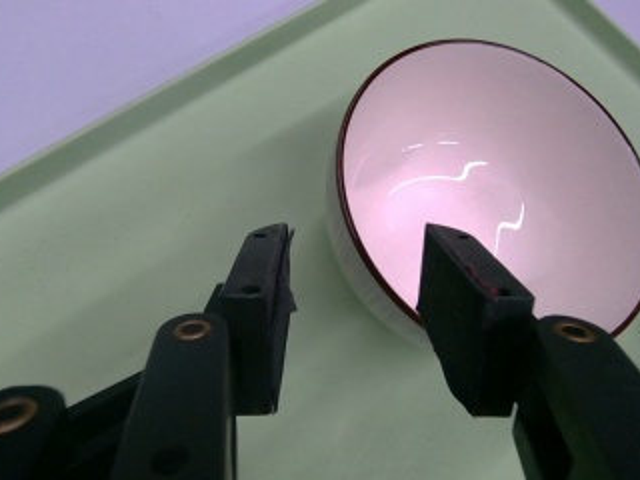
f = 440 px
Operator: Please identify which of point 413,85 and point 595,77 is nearest the camera.
Robot: Point 413,85.
Operator: What is the depth value of point 635,303? Roughly is fine.
Robot: Approx. 6 inches.
Operator: Work out how far point 465,353 is from the camera's viewpoint. Roughly is fine.
Robot: Approx. 3 inches.
Operator: How far do you reckon point 123,97 is from point 413,85? Roughly is fine.
Robot: Approx. 5 inches.
Operator: How far do you reckon point 635,303 is from point 595,77? Roughly is fine.
Robot: Approx. 8 inches.
Operator: Please tell me the depth of point 123,97 as seen from the camera. Roughly is fine.
Robot: Approx. 8 inches.
Operator: Would you say point 3,323 lies more than 2.6 inches from where the camera is? Reply YES or NO.
Robot: YES.
Operator: Point 465,353 is how far from point 271,213? Roughly is fine.
Robot: Approx. 5 inches.
